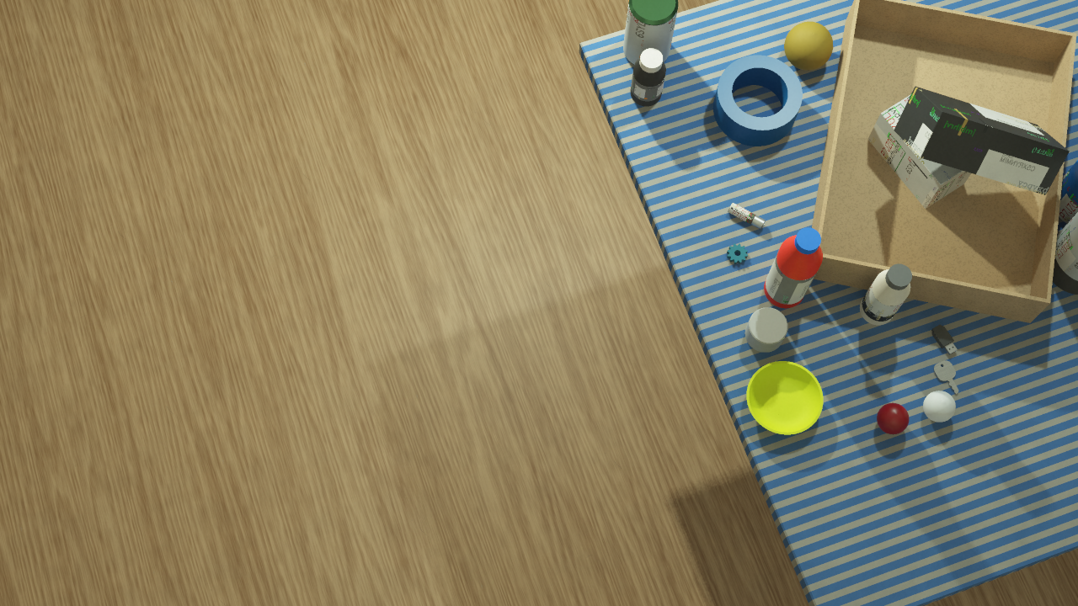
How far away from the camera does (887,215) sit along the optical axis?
74.59 inches

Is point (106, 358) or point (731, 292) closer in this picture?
point (731, 292)

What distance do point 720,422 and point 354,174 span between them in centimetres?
85.2

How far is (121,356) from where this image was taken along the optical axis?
2.614 meters

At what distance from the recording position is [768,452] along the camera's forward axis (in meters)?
1.782

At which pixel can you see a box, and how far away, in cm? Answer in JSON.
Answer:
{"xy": [980, 140], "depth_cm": 173.7}

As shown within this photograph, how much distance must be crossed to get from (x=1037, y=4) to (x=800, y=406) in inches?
27.88

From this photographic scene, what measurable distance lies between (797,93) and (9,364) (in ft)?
5.096

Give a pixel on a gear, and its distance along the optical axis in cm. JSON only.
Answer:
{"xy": [737, 250], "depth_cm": 187.1}

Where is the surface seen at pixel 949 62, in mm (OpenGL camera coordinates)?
(576, 337, -1977)

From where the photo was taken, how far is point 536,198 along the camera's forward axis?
2734 mm

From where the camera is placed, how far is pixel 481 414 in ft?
8.470

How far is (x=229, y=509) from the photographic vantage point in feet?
8.254

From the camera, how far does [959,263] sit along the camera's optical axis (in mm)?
1871

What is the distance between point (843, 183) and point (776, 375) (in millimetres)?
295

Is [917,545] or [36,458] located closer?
[917,545]

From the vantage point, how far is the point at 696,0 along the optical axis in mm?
2893

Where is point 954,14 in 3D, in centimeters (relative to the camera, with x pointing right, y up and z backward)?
(56.7, 39.4, -192.4)

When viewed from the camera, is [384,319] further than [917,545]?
Yes
